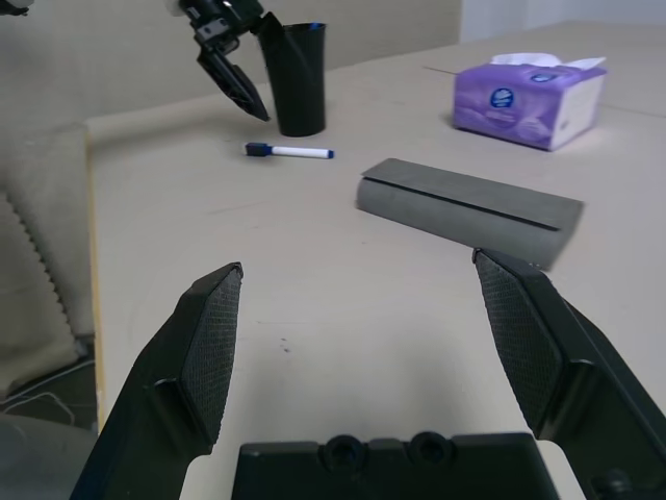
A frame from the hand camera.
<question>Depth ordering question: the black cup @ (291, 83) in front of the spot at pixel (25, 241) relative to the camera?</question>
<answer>Yes.</answer>
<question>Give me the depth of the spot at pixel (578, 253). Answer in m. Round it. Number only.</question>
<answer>0.27</answer>
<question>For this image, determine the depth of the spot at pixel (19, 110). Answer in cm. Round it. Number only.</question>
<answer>93</answer>
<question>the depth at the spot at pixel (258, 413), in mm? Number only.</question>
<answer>197</answer>
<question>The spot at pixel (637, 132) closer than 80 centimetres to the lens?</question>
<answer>Yes.</answer>
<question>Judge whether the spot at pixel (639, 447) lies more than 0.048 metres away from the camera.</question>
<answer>Yes.</answer>
